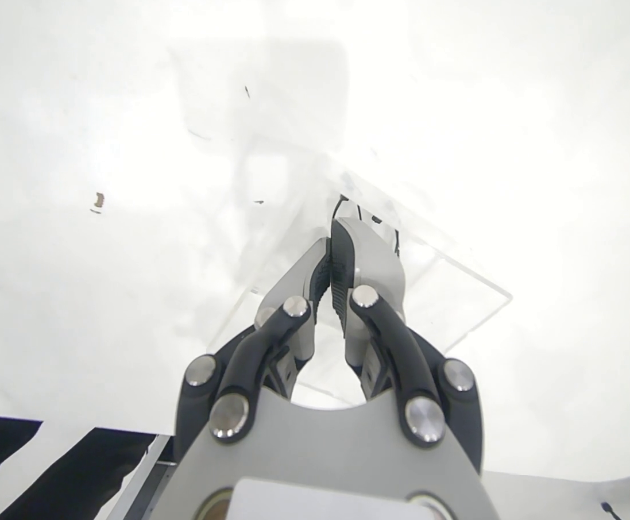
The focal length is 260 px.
Operator: Ranking pixel (101, 481) and pixel (178, 230) by distance from the camera, which comes out farther? Tell me briefly.
Robot: Of pixel (101, 481) and pixel (178, 230), the one farther from the camera is pixel (101, 481).
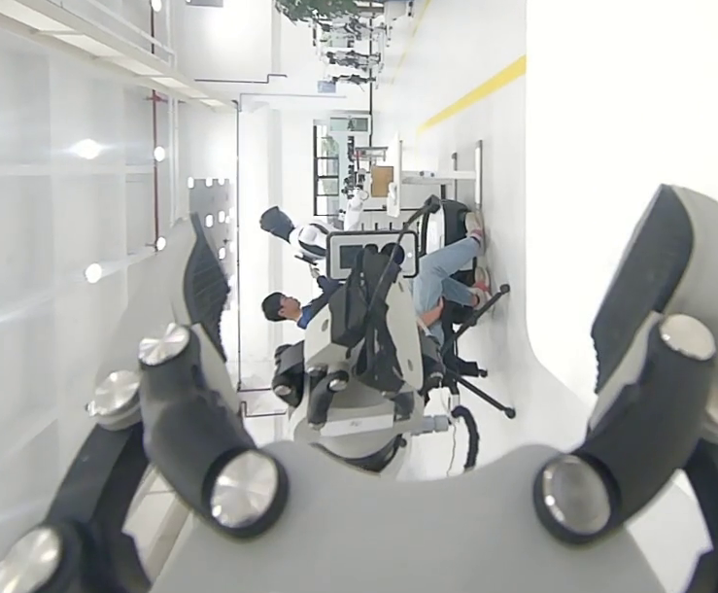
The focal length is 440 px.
Operator: Ranking pixel (95, 324) and pixel (156, 336) by distance from the camera, which comes out farther? Tell me briefly.
Robot: Of pixel (95, 324) and pixel (156, 336), the one farther from the camera is pixel (95, 324).
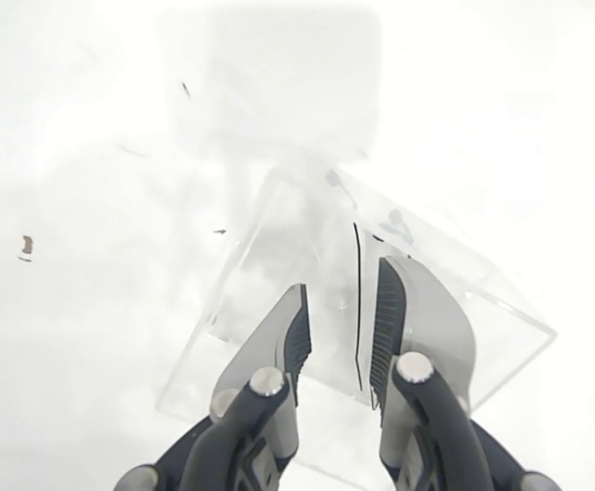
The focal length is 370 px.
Operator: Ranking pixel (580, 292) and pixel (104, 317) by distance from the camera, which comes out farther? Tell me briefly.
Robot: Of pixel (580, 292) and pixel (104, 317), the one farther from the camera is pixel (104, 317).
